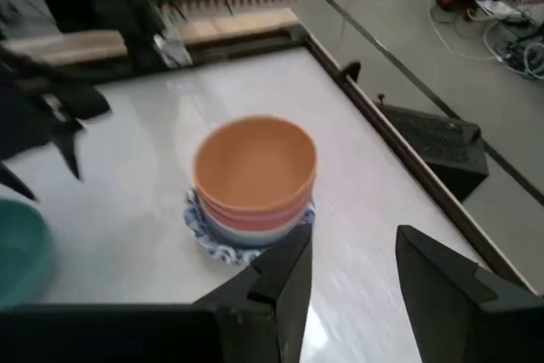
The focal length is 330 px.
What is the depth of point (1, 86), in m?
0.323
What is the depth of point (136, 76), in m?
0.675
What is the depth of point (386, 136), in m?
0.666
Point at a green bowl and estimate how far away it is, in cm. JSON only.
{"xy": [24, 241], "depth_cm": 42.2}
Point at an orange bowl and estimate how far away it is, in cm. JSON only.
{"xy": [255, 161], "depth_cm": 44.6}
